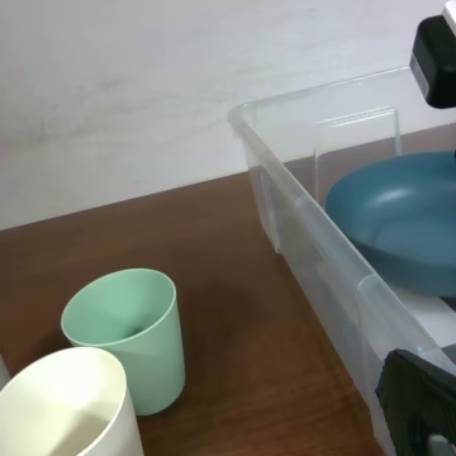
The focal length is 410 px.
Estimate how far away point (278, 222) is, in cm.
39.2
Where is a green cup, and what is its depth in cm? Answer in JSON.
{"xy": [120, 312], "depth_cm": 32.0}
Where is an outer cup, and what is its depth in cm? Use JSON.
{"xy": [62, 413], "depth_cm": 25.5}
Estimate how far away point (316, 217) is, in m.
0.226
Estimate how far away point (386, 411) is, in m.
0.094
